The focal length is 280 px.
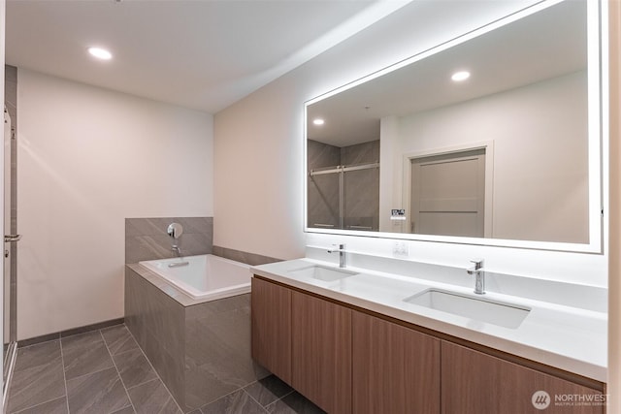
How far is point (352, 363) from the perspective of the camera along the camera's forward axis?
4.52 ft

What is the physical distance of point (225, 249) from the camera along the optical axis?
3453 millimetres

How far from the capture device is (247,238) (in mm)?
3076

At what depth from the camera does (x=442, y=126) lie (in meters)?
1.64

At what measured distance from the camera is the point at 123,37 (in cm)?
206

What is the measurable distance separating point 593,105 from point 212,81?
2.79m

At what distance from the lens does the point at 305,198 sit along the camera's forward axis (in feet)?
7.98

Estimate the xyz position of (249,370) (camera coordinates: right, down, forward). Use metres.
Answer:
(-0.44, 1.19, 2.06)

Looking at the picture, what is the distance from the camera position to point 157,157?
329cm

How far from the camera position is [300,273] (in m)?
2.02

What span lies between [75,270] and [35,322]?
508mm

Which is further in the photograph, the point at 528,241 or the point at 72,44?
the point at 72,44

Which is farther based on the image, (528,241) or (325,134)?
(325,134)

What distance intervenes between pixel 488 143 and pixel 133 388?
2.74m

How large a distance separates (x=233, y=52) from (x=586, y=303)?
2.62 m

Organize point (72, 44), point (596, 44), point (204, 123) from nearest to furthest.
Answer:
point (596, 44), point (72, 44), point (204, 123)

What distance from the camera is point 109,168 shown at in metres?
2.97

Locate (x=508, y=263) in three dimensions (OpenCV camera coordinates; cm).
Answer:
(95, 27, 137)

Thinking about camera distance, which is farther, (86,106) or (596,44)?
(86,106)

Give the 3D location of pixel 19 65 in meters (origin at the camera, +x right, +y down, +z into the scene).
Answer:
(-2.51, -1.22, 2.45)

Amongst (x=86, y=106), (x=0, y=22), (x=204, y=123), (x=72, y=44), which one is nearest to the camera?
(x=0, y=22)

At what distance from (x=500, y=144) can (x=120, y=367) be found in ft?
9.93

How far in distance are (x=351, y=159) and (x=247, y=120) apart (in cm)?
148
